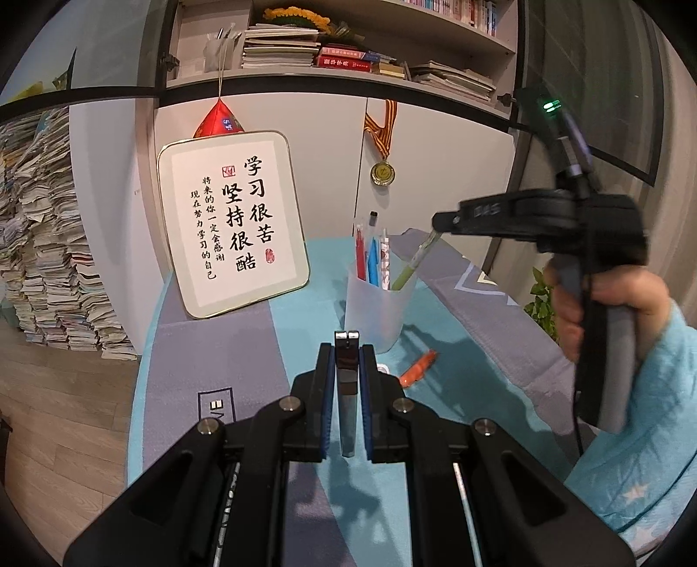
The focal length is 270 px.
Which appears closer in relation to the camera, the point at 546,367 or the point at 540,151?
the point at 546,367

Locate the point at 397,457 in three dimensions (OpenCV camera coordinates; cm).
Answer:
(1.4, 5.2, 6.8)

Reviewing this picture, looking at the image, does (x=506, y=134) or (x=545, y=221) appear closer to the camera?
(x=545, y=221)

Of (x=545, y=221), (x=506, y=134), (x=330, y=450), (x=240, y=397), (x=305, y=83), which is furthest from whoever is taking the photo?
(x=506, y=134)

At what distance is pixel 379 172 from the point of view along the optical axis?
640mm

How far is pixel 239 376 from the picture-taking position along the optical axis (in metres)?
0.261

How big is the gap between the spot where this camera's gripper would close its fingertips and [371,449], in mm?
64

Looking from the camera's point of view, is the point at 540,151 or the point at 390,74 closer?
the point at 390,74

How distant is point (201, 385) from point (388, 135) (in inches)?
25.56

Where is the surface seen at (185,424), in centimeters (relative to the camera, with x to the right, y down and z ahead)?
(-16.1, 13.6, 19.9)

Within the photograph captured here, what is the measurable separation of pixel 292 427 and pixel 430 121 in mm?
747

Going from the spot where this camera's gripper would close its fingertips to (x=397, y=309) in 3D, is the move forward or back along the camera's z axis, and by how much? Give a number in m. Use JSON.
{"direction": "forward", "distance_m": 0.147}

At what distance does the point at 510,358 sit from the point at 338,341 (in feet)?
1.015

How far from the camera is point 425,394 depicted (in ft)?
0.872

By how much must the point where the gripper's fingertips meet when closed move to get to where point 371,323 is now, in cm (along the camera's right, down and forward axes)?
(2.4, 0.7, 15.5)

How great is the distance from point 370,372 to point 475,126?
0.808 m

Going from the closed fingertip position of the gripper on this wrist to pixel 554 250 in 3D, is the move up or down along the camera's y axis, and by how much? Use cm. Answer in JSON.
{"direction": "up", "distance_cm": 5.3}

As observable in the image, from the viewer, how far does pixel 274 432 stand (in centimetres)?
6.5

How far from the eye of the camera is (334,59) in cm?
46.9

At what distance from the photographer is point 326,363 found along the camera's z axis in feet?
0.342

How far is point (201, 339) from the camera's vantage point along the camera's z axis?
29.1 cm

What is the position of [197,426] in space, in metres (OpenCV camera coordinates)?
(-0.046, 0.043, 0.063)

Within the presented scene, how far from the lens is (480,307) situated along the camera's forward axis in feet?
1.322

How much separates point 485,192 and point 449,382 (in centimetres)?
72.4

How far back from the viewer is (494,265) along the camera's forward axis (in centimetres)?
97.7

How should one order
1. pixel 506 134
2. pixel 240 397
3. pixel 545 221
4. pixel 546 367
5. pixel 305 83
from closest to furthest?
pixel 545 221
pixel 240 397
pixel 546 367
pixel 305 83
pixel 506 134

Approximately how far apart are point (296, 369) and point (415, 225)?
62.1 centimetres
